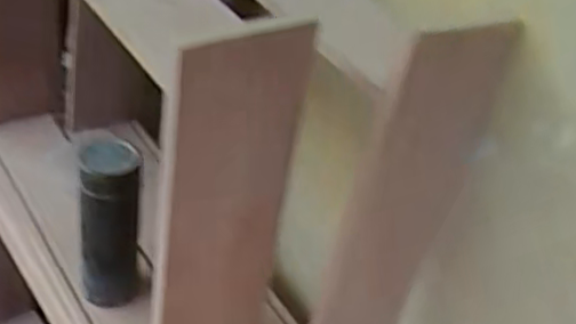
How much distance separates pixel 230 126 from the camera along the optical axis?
54.3 cm

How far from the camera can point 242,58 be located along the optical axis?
19.22 inches

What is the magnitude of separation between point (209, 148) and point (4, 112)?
35.85 inches

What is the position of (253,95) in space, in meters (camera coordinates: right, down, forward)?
(-0.024, -0.045, 0.516)

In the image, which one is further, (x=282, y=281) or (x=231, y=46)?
(x=282, y=281)

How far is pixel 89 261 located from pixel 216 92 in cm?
43.5

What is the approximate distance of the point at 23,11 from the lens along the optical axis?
1.00 meters

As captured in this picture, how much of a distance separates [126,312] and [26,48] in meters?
0.45

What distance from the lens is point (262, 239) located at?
2.169 ft

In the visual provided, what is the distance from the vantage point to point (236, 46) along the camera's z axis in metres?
0.49

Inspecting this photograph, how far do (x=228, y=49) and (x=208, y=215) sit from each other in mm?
188

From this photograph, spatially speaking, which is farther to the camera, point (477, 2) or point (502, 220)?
point (477, 2)

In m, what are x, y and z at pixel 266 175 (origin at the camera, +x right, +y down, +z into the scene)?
(-0.017, 0.010, 0.591)

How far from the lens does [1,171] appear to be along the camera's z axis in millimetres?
1061

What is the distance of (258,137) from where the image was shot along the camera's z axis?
1.819 feet

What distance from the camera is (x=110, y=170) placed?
2.624 ft

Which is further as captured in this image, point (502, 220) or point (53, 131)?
point (53, 131)

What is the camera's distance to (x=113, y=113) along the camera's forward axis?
1143mm

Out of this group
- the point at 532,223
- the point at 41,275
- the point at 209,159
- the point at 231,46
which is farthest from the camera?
the point at 41,275

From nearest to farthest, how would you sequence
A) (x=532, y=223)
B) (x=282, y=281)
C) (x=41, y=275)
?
(x=532, y=223) → (x=282, y=281) → (x=41, y=275)

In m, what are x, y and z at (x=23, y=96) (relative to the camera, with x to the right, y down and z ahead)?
(-0.448, -0.111, 1.277)

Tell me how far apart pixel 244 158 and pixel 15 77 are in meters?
0.78

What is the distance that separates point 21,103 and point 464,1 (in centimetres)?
75.4
